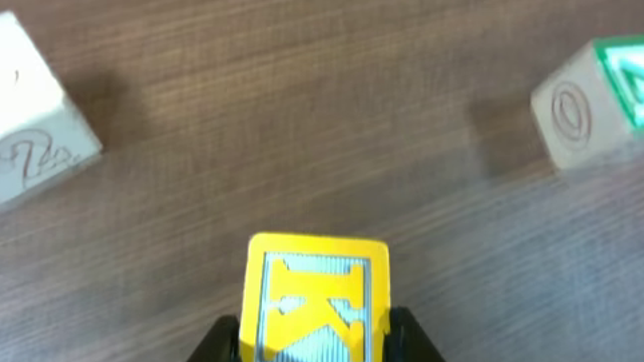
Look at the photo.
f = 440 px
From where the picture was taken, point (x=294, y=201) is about 5.2 inches away.
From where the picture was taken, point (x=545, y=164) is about 6.0 inches away.
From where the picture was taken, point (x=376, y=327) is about 3.5 inches away.
